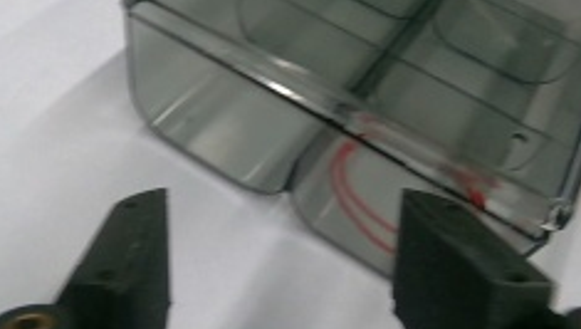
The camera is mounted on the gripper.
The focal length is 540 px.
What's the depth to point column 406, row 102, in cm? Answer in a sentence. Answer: The z-distance from the camera to point column 406, row 102 is 21.3 cm.
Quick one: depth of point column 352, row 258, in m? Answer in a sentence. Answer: From the viewpoint of this photo, point column 352, row 258 is 0.168 m away.
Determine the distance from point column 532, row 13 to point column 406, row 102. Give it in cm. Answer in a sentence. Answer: Between point column 532, row 13 and point column 406, row 102, the distance is 10.3 cm.
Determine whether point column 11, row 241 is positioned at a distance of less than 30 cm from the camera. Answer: Yes.
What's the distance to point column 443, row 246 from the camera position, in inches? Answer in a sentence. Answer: Point column 443, row 246 appears at a camera distance of 3.3 in.
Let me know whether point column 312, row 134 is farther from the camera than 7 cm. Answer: Yes.
